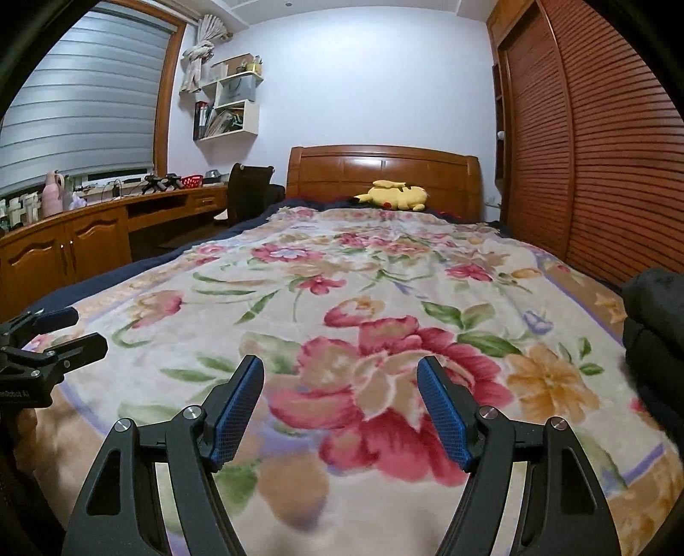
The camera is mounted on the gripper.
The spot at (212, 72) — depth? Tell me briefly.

Looks like 1.62 m.

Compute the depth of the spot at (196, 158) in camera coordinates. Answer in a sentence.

The camera is 1.92 m from the spot at (196, 158).

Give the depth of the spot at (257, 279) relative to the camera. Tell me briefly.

Depth: 0.60 m.

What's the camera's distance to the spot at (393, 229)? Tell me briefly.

1.24 m, roughly.

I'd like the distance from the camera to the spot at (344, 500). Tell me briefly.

About 0.15 m from the camera.

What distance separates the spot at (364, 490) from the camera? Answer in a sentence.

It's 0.16 m away.

